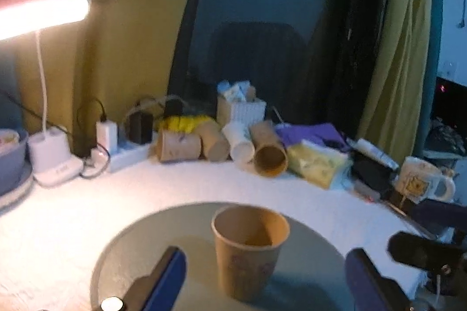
Relative to the lamp, is steering to the right a move toward or away from it?
=> Away from
If a strip of tape covers one side edge of the picture far enough to hide the brown paper cup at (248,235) but not the lamp, which edge is it on: right or left?
=> Right
